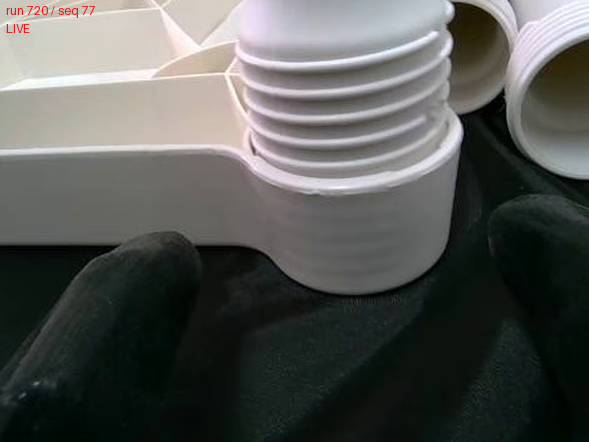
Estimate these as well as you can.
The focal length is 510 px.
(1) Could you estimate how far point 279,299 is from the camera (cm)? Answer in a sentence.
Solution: Seen from the camera, point 279,299 lies at a depth of 13.3 centimetres.
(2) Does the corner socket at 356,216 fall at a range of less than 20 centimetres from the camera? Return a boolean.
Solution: True
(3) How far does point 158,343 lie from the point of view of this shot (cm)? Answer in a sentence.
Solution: Point 158,343 is at a depth of 7.9 centimetres.
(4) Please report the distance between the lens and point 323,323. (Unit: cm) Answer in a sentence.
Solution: From where the picture was taken, point 323,323 is about 12.4 centimetres away.
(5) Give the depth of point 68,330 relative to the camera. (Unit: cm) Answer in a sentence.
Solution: Point 68,330 lies at roughly 6.4 centimetres from the camera.
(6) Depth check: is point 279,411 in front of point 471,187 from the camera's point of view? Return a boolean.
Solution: True
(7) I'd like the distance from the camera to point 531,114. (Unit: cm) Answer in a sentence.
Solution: The distance from the camera to point 531,114 is 16.7 centimetres.
